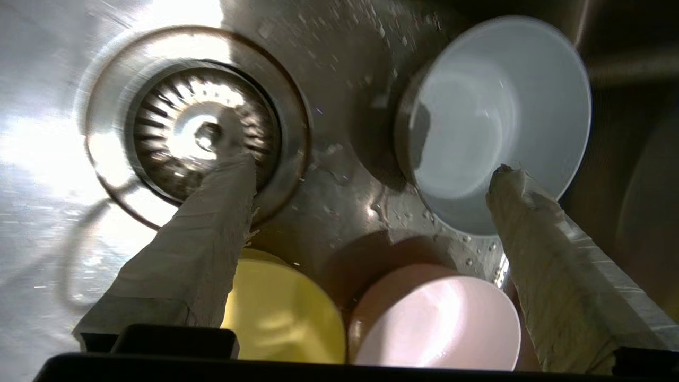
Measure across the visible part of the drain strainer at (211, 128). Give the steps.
Actual size ≈ 7.8 cm
Endpoints: (133, 139), (276, 120)
Size in pixels = sqrt((276 - 133)^2 + (139 - 120)^2) = 144 px
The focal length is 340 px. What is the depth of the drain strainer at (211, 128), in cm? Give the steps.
Distance from the camera = focal length * actual size / size in pixels = 340 * 7.8 / 144 = 18.4 cm
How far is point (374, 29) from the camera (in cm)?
19.6
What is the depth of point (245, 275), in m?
0.177
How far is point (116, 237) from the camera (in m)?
0.183
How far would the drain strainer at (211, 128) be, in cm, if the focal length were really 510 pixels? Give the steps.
Distance from the camera = focal length * actual size / size in pixels = 510 * 7.8 / 144 = 27.6 cm
